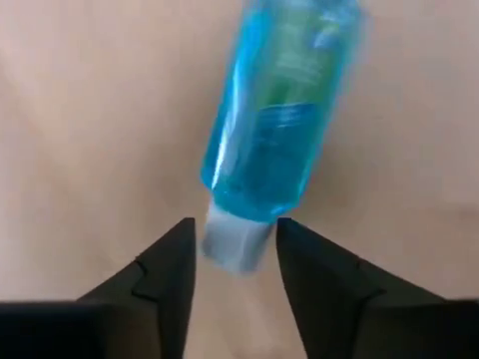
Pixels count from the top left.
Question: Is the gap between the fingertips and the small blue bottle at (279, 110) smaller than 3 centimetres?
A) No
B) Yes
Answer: A)

